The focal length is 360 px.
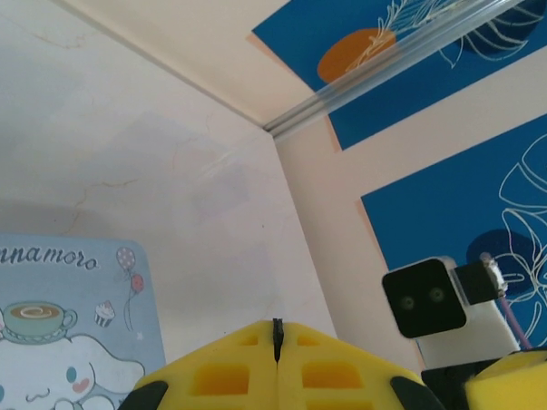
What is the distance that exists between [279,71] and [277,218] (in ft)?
0.941

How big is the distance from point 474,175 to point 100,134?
613 millimetres

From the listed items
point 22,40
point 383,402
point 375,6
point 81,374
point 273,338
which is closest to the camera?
point 383,402

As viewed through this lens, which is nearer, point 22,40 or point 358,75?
point 22,40

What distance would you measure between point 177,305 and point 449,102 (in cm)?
62.0

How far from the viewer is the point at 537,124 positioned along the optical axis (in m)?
0.608

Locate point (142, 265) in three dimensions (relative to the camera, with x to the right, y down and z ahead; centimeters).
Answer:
(-9.8, 4.5, 26.7)

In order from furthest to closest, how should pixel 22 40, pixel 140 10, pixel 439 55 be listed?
pixel 439 55 > pixel 140 10 > pixel 22 40

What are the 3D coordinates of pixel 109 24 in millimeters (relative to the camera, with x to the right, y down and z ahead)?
(-226, -248, 489)

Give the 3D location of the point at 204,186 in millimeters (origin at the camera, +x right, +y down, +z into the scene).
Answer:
(-100, -27, 517)

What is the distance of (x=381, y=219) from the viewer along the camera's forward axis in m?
0.721

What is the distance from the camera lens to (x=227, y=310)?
0.444 meters

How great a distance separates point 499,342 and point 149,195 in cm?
35.9

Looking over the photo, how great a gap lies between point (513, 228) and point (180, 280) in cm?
55.4

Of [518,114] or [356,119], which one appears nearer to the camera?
[518,114]

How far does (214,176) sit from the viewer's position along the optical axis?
55.0 cm

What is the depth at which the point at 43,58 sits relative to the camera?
36.9 cm

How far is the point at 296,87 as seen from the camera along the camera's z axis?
756 mm

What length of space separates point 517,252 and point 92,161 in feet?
2.137

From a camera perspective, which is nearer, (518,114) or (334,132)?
(518,114)

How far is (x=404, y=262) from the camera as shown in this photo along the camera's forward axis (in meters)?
0.685

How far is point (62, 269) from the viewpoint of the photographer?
0.214 m

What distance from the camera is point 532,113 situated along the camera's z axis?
61.3 cm
